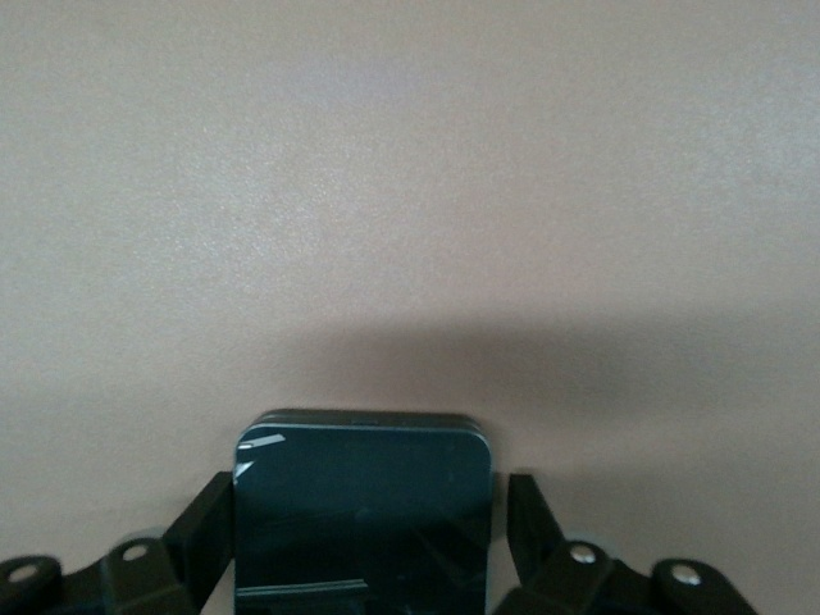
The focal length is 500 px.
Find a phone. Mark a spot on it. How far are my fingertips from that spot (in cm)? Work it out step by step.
Where the fingertips would meet: pixel (380, 490), depth ≈ 16.4 cm
Phone: pixel (363, 509), depth ≈ 13.8 cm
Ahead = object depth - fingertip depth = 13.8 - 16.4 = -2.6 cm
Right of the fingertips ≈ -0.3 cm
Down from the fingertips ≈ -0.4 cm
Distance = √(ahead² + right² + down²) = √((-2.6)² + (-0.3)² + (-0.4)²) = 2.6 cm
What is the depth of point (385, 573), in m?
0.138
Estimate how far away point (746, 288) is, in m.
0.150
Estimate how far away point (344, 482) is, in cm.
13.8
